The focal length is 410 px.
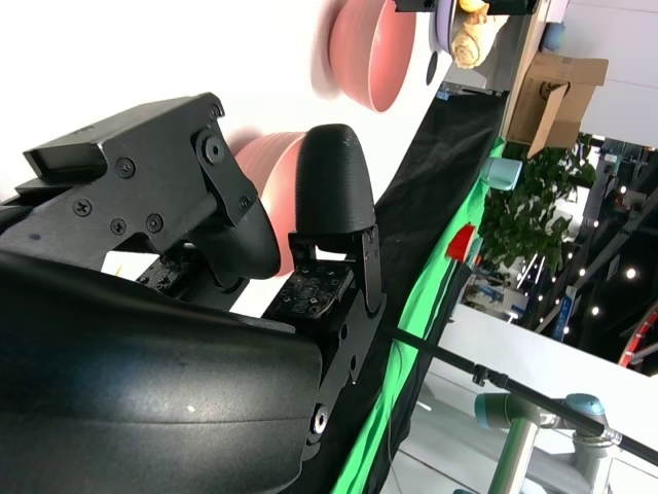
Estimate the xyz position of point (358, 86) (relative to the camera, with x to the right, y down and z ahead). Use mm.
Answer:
(25, -152, 377)

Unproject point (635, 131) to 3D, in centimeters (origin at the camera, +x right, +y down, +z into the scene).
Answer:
(161.9, -63.1, 213.2)

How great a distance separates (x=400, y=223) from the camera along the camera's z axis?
972mm

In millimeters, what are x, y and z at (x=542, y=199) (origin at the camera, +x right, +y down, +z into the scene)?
(1865, -448, 3569)

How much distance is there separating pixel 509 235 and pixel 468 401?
1.908 m

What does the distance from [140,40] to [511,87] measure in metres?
1.809

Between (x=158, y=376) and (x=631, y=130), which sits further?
(x=631, y=130)

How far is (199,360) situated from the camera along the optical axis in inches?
2.67

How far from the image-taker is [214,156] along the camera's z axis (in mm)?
94

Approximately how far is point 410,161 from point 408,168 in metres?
0.018

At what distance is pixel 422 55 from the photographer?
632 mm

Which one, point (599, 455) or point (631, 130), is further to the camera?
point (631, 130)

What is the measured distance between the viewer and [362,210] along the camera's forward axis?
12.5 cm

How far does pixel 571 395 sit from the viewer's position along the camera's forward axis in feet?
5.017

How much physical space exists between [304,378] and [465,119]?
1045mm

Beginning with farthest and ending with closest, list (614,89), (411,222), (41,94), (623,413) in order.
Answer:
(614,89)
(623,413)
(411,222)
(41,94)

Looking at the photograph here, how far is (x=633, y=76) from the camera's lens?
1909 millimetres

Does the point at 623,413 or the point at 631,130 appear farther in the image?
the point at 631,130

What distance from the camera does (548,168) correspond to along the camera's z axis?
11.609 feet

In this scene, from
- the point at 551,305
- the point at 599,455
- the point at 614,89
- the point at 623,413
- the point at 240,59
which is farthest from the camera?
the point at 551,305

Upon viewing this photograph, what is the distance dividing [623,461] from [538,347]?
0.519 m

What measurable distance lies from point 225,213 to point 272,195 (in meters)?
0.259

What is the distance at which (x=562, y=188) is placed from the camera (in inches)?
142.52
